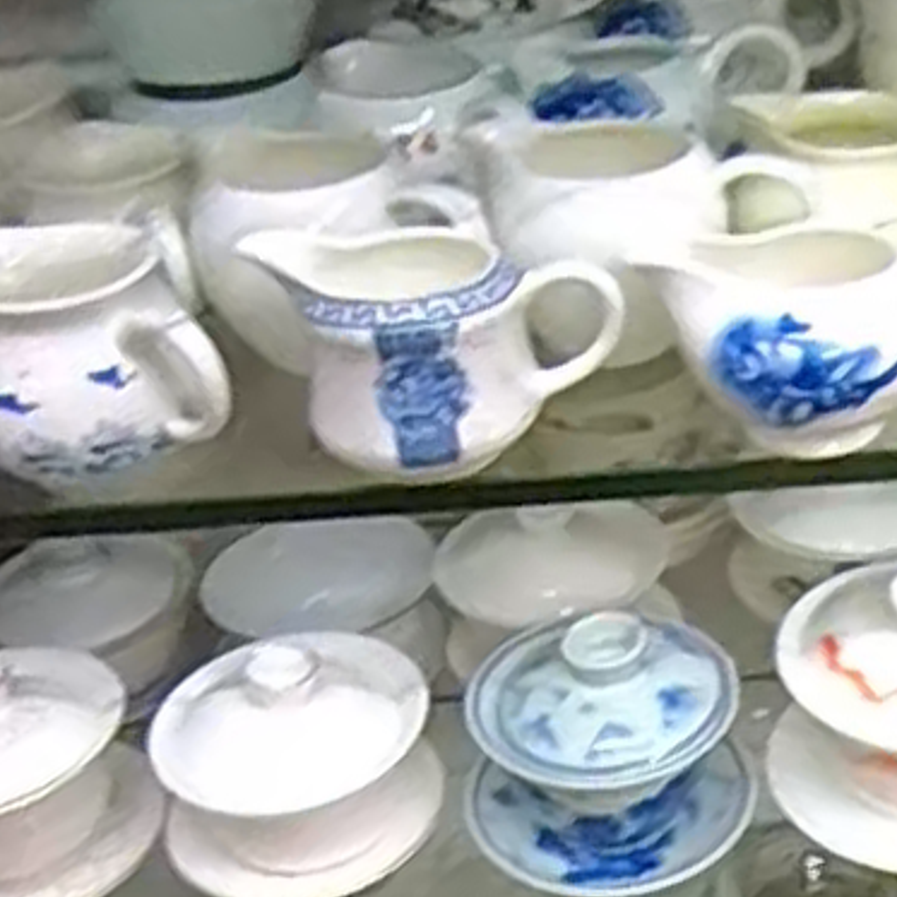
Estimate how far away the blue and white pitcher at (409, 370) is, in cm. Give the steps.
Edge pixels: (269, 274), (612, 274)
Physical span ~ 10.4 cm
Span in the image = 612 - 269 = 343 px
Focal length ~ 1530 px
Depth = focal length * physical span / span in the image = 1530 * 10.4 / 343 = 46.4 cm
